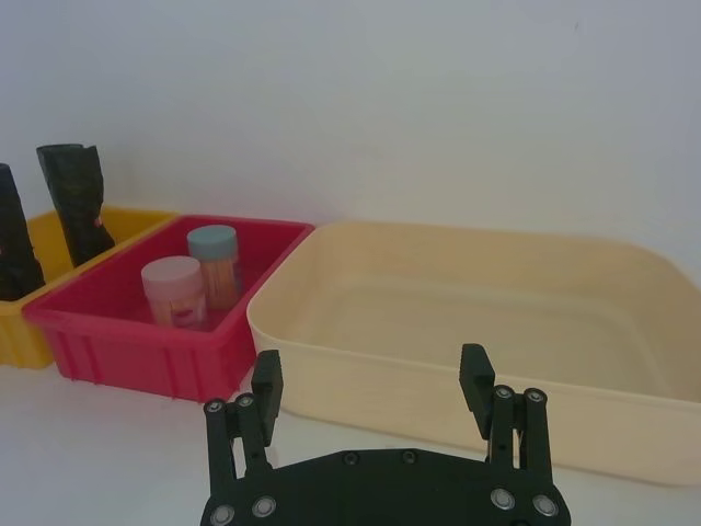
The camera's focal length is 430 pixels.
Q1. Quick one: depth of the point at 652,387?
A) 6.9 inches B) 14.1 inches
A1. B

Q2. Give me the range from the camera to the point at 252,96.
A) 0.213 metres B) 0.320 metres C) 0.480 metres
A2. C

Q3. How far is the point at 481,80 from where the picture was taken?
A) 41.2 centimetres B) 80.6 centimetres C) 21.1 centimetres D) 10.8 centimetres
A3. A

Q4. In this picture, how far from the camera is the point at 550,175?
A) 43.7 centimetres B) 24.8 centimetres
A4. A

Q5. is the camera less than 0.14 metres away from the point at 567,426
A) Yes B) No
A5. B

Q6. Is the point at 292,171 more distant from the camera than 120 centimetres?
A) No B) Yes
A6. A

